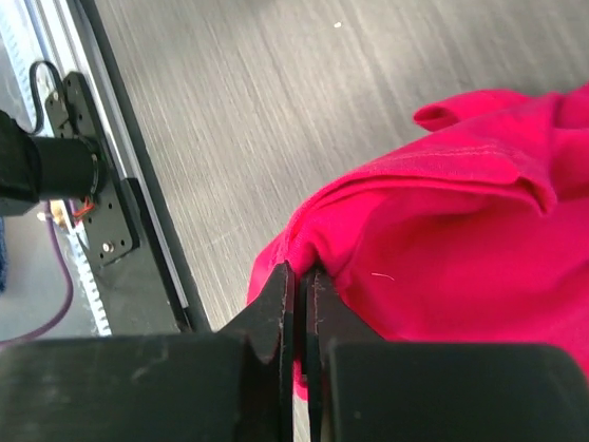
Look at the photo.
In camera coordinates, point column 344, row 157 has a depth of 28.9 cm.
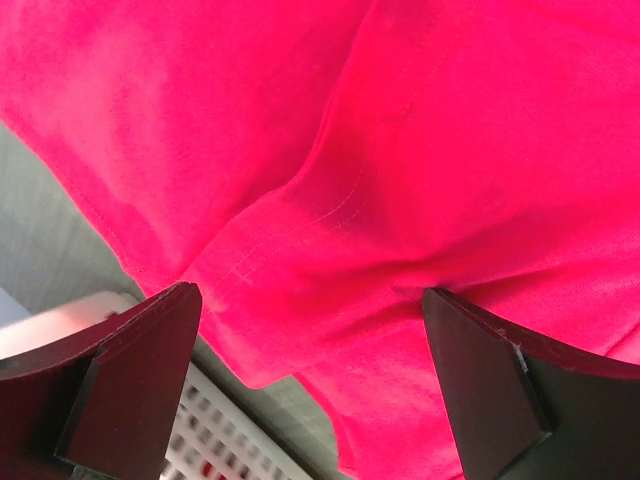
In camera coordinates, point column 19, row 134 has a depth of 19.1 cm.
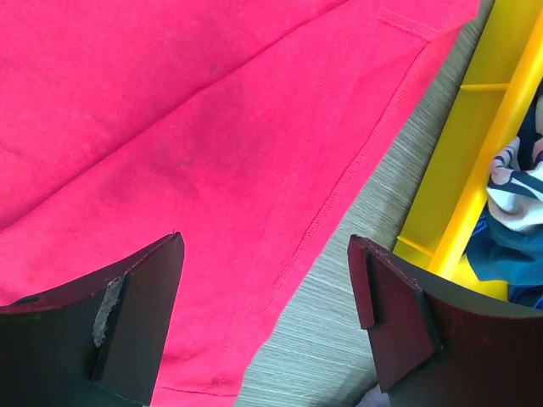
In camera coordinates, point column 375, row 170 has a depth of 25.5 cm.
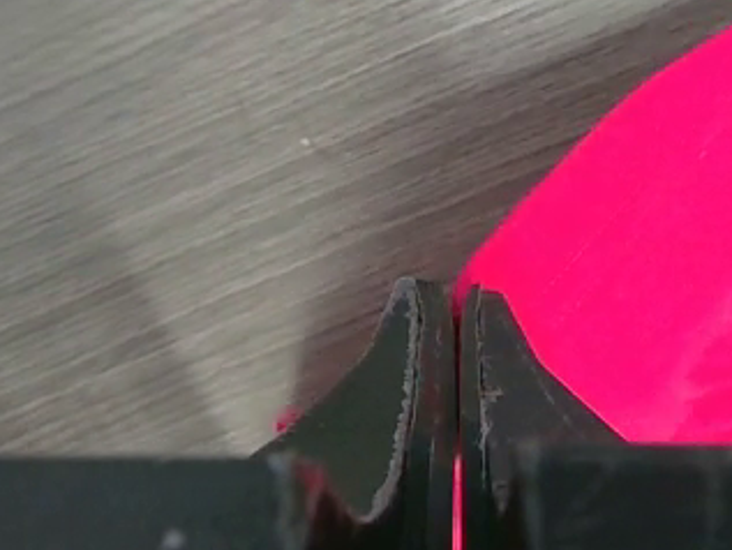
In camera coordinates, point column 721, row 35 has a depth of 20.6 cm.
